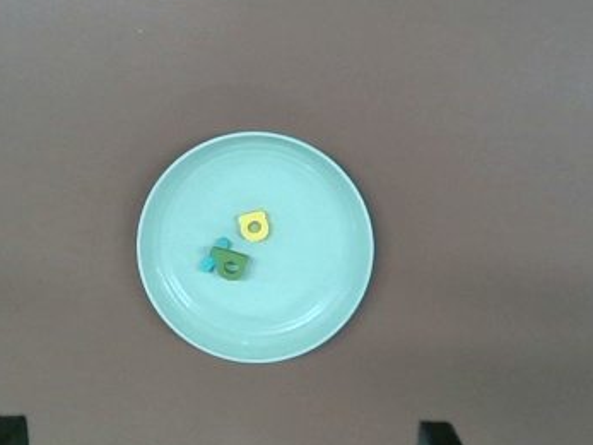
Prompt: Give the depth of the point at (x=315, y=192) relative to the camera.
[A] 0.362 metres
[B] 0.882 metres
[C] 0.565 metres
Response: C

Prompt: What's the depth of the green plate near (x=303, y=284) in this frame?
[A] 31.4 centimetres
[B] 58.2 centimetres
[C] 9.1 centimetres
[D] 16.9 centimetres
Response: B

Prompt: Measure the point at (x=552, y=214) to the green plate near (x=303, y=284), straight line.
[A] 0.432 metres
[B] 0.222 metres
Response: B

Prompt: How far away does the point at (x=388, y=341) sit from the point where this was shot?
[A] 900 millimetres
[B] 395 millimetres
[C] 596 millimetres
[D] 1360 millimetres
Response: C

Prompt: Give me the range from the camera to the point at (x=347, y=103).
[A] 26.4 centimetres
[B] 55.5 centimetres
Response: B

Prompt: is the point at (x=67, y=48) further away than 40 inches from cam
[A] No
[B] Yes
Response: A

